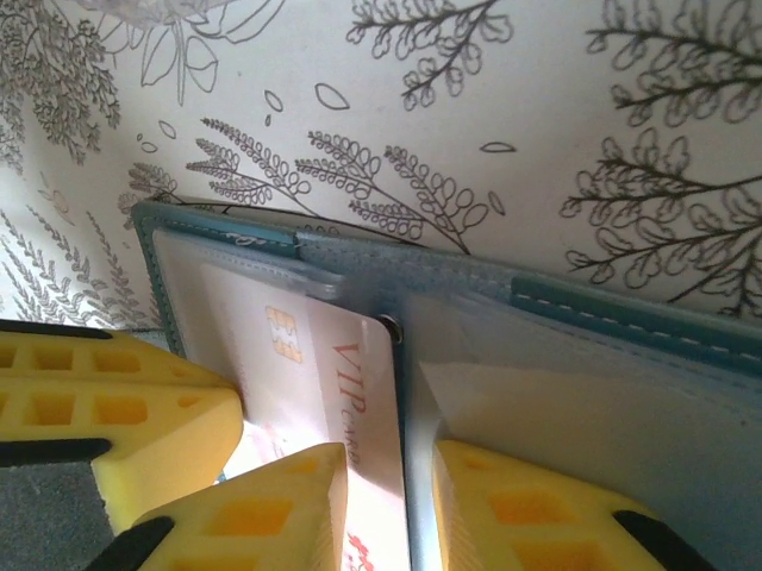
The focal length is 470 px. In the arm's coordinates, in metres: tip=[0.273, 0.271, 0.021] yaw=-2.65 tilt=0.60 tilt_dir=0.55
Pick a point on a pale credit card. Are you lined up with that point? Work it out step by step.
Pale credit card: pixel (313, 363)
Spot straight below the gripper: (390, 462)
Offset right in the picture: about -0.018 m
Offset up in the picture: about 0.017 m
Picture right, in the arm's axes = (cos(yaw), sin(yaw)) = (cos(-2.65), sin(-2.65)) = (-0.882, -0.472)
Picture up, in the arm's axes = (-sin(yaw), cos(yaw)) = (0.472, -0.882)
Move = offset right * picture right + offset up * picture up = -0.018 * (-0.882, -0.472) + 0.017 * (0.472, -0.882) = (0.024, -0.006) m
Target = tip + move = (0.273, 0.271) + (0.024, -0.006) = (0.297, 0.265) m
Length of the move = sqrt(0.024^2 + (-0.006)^2) = 0.025 m
Lined up (within 0.02 m)? 0.025 >= 0.02, so no
